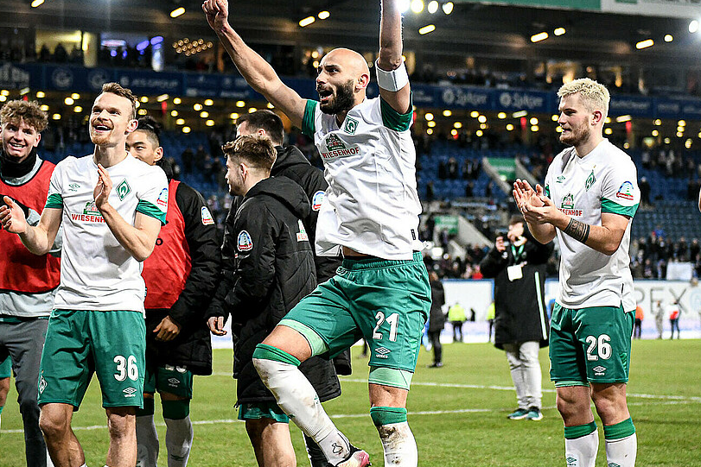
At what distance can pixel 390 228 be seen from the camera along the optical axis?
190 inches

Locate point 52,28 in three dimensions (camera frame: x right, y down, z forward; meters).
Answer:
(-12.30, -8.44, 41.39)

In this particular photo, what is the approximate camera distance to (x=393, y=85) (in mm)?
4561

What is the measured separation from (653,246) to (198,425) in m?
31.3

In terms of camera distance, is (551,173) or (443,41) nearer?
(551,173)

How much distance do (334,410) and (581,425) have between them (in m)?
6.54

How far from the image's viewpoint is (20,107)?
5.90 meters

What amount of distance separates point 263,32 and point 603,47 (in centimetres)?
1754

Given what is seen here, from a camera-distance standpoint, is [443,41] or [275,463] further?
[443,41]

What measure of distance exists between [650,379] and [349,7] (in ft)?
94.2

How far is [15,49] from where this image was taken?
3829 cm

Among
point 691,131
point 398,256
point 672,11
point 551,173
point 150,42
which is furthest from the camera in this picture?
point 691,131

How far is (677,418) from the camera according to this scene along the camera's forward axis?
1072 cm

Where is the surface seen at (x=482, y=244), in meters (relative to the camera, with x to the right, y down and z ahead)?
(4.96, 0.42, 37.42)

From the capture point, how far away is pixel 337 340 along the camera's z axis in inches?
191

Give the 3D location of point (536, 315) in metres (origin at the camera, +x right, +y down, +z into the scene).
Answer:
(2.05, 0.91, 10.97)

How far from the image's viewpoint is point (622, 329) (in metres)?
5.23

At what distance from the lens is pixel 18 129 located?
5.88 meters

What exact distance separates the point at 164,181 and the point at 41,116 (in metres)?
1.25

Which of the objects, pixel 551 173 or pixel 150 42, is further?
pixel 150 42

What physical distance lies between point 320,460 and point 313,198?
164 centimetres

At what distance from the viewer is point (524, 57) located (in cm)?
4928

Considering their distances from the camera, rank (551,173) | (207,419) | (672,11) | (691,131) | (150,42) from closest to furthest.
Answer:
(551,173) < (207,419) < (672,11) < (150,42) < (691,131)
